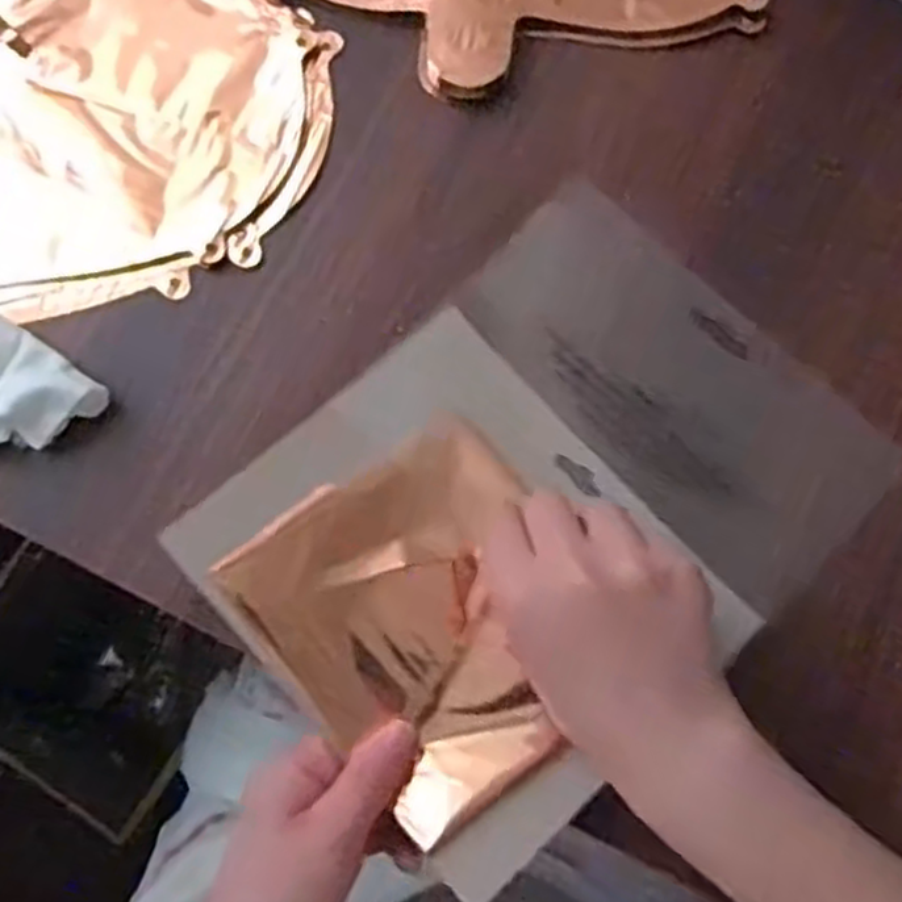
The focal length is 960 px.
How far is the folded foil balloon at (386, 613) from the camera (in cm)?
39.4
